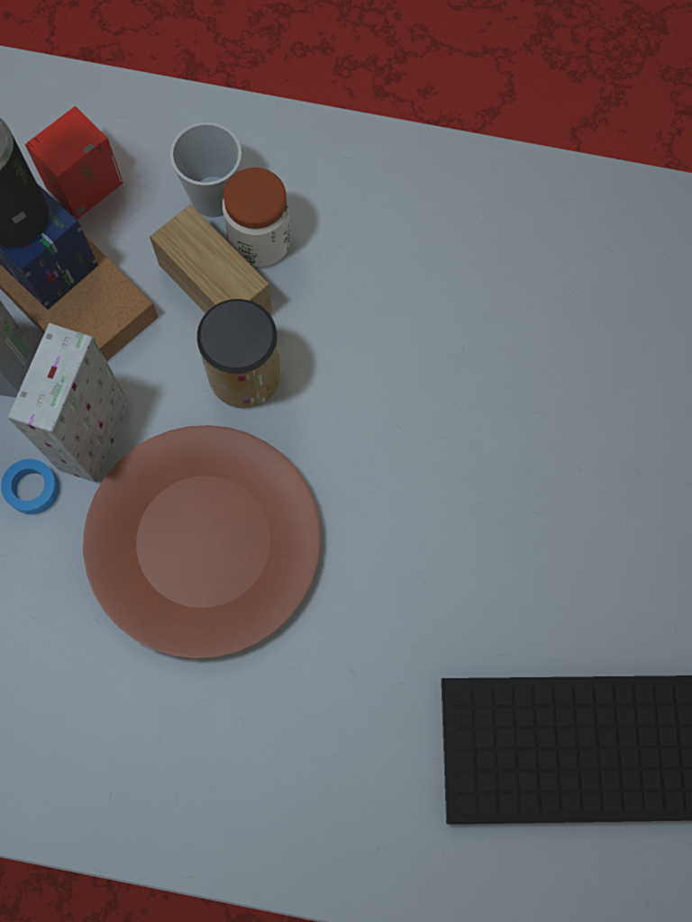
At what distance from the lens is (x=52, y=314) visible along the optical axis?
1003 millimetres

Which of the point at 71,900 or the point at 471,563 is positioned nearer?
the point at 471,563

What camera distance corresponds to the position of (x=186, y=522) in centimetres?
98.5

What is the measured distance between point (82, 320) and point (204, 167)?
216mm

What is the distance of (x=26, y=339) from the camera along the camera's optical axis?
100.0 centimetres

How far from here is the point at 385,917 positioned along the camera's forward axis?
900 mm

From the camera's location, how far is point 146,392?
102.3 centimetres

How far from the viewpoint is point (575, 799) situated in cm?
91.5

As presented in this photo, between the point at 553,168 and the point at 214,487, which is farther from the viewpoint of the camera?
the point at 553,168

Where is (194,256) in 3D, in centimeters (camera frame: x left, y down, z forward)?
(15.0, -20.3, 99.4)

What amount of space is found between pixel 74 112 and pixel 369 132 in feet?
1.04

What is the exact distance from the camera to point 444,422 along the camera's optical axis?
1024mm

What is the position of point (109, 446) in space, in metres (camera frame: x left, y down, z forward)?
(0.235, -0.015, 1.000)

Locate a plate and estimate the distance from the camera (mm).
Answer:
(201, 541), 980 mm

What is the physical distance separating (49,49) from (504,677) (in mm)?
1622

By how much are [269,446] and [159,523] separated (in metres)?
0.13

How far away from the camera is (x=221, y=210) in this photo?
1.06 m

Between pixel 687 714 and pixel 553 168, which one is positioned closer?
pixel 687 714

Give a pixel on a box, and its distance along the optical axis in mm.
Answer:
[70, 402], 851 mm
